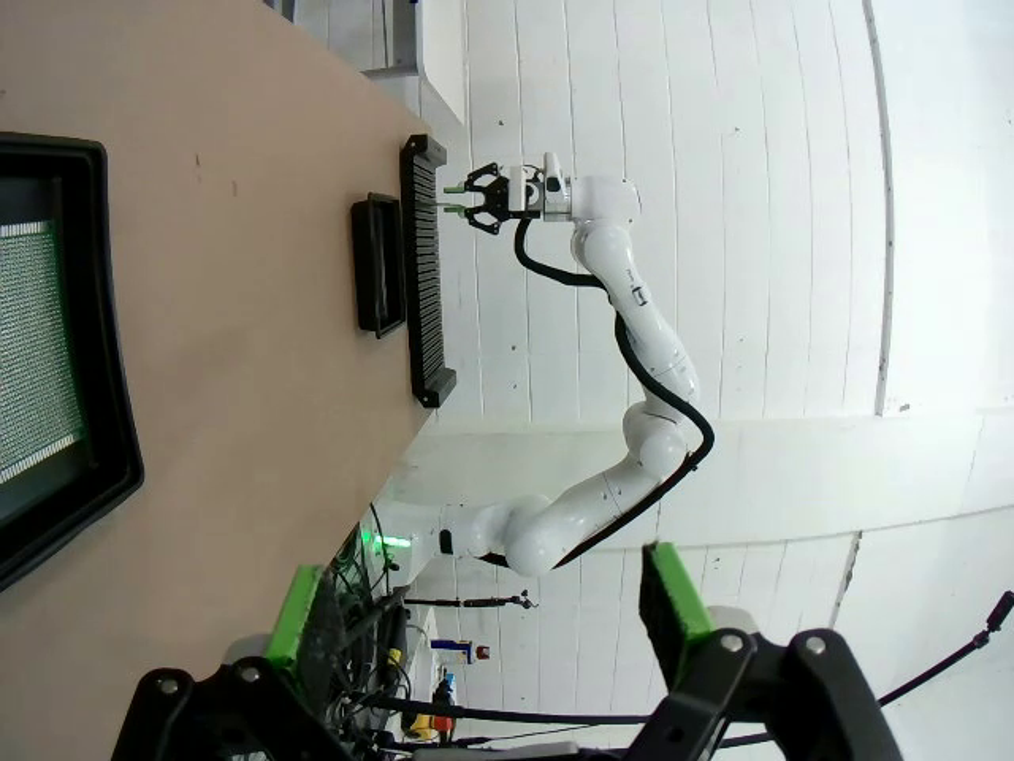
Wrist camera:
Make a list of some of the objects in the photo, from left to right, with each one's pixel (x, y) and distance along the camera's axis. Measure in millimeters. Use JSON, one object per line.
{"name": "black plastic tray", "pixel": [376, 221], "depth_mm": 744}
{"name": "black slotted rack", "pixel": [433, 381], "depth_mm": 1038}

